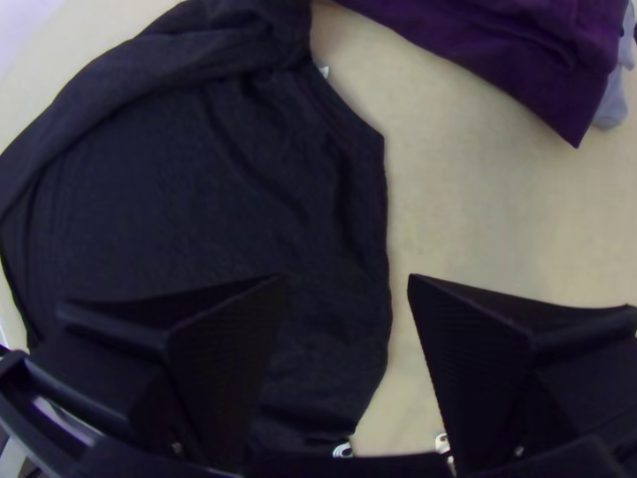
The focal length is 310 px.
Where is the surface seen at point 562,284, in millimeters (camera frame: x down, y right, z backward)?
(46, 200, -192)

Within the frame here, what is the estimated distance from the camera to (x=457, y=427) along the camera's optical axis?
0.069 meters

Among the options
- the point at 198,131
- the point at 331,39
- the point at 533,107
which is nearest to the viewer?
the point at 533,107

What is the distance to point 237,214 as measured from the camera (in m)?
0.226

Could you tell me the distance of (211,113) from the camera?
213 mm

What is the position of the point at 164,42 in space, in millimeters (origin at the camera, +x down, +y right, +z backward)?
(-153, -132, -186)

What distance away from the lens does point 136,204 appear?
24.3 centimetres

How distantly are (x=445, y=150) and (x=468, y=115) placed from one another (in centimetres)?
3.3

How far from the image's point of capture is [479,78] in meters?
0.179

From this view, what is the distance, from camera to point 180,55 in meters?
0.182

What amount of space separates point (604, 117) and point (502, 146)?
4.08 inches

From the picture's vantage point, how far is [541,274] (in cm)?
19.5

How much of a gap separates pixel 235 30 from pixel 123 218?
0.646ft

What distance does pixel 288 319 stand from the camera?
232 millimetres

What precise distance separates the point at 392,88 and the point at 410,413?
27.1 centimetres

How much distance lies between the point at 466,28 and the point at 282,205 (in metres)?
0.180

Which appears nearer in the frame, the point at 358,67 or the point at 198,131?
the point at 358,67

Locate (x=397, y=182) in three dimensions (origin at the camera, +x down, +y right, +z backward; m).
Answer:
(-0.039, 0.055, -0.204)

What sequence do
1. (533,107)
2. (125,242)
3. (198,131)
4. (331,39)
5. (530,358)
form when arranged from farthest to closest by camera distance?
(125,242)
(198,131)
(331,39)
(533,107)
(530,358)

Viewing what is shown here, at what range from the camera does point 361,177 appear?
0.203 meters

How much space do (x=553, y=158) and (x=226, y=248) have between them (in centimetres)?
26.8

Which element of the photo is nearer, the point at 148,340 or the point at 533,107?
the point at 148,340

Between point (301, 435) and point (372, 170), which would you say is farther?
point (301, 435)
